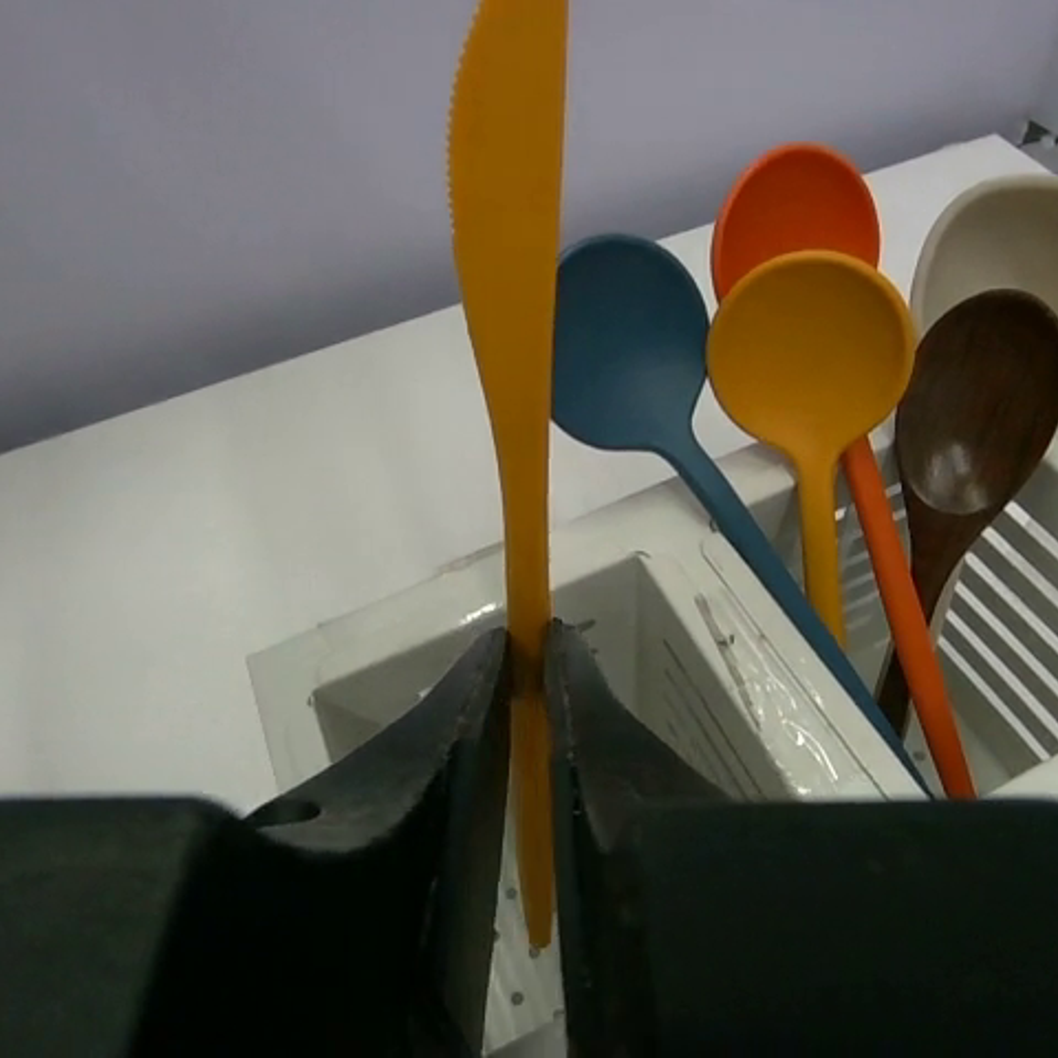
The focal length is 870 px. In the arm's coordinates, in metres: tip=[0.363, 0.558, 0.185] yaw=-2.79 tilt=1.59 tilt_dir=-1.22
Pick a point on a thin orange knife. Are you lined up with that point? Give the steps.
Thin orange knife: pixel (523, 214)
Going straight down, the gripper lands at: (529, 647)
Gap right in the picture ≈ 0.007 m
Gap up in the picture ≈ -0.001 m
Picture right, in the arm's axes = (cos(yaw), sin(yaw)) = (cos(-2.79), sin(-2.79)) = (-0.939, -0.344)
Picture up, in the arm's axes = (-sin(yaw), cos(yaw)) = (0.344, -0.939)
Move = gap right * picture right + gap up * picture up = 0.007 * (-0.939, -0.344) + (-0.001) * (0.344, -0.939) = (-0.007, -0.001) m
Goal = tip + move = (0.363, 0.558) + (-0.007, -0.001) = (0.356, 0.557) m
Length of the move = sqrt((-0.007)^2 + (-0.001)^2) = 0.007 m
Lined up (within 0.02 m)? 0.007 < 0.02, so yes
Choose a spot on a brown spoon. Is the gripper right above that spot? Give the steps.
Brown spoon: pixel (984, 402)
Going straight down, the gripper lands at: (529, 647)
Gap right in the picture ≈ 0.096 m
Gap up in the picture ≈ 0.059 m
Picture right, in the arm's axes = (cos(yaw), sin(yaw)) = (cos(-2.79), sin(-2.79)) = (-0.939, -0.344)
Picture up, in the arm's axes = (-sin(yaw), cos(yaw)) = (0.344, -0.939)
Move = gap right * picture right + gap up * picture up = 0.096 * (-0.939, -0.344) + 0.059 * (0.344, -0.939) = (-0.070, -0.088) m
Goal = tip + move = (0.363, 0.558) + (-0.070, -0.088) = (0.293, 0.470) m
Length of the move = sqrt((-0.070)^2 + (-0.088)^2) = 0.112 m
Lined up (within 0.02 m)? 0.112 >= 0.02, so no
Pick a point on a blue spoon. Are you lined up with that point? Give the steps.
Blue spoon: pixel (631, 314)
Going straight down, the gripper lands at: (529, 647)
Gap right in the picture ≈ 0.021 m
Gap up in the picture ≈ 0.067 m
Picture right, in the arm's axes = (cos(yaw), sin(yaw)) = (cos(-2.79), sin(-2.79)) = (-0.939, -0.344)
Picture up, in the arm's axes = (-sin(yaw), cos(yaw)) = (0.344, -0.939)
Move = gap right * picture right + gap up * picture up = 0.021 * (-0.939, -0.344) + 0.067 * (0.344, -0.939) = (0.003, -0.070) m
Goal = tip + move = (0.363, 0.558) + (0.003, -0.070) = (0.366, 0.488) m
Length of the move = sqrt(0.003^2 + (-0.070)^2) = 0.070 m
Lined up (within 0.02 m)? 0.070 >= 0.02, so no
